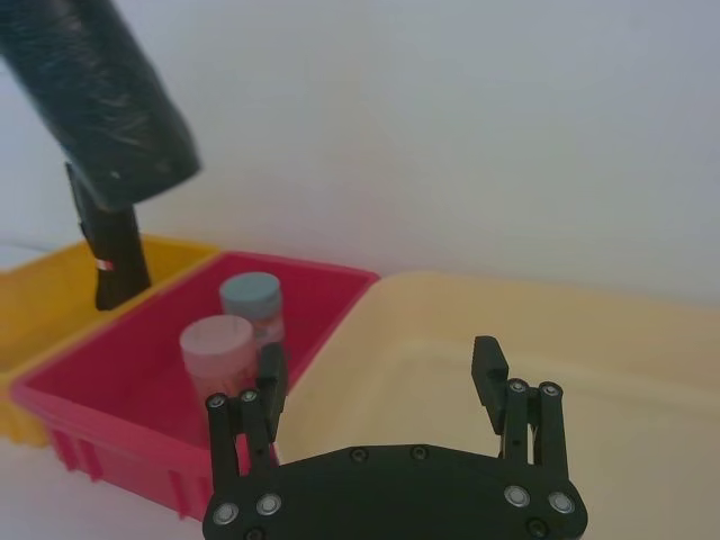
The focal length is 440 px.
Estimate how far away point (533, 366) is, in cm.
39.6
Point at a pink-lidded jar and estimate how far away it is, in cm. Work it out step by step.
Position in the image: (218, 342)
Opposite edges: (184, 365), (255, 348)
Size in the image = sqrt((255 - 184)^2 + (365 - 348)^2) = 73 px
Real size ≈ 4.8 cm
Distance from the camera = focal length * real size / size in the image = 440 * 4.8 / 73 = 28.9 cm
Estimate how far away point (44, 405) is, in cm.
26.9
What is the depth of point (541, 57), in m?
0.334
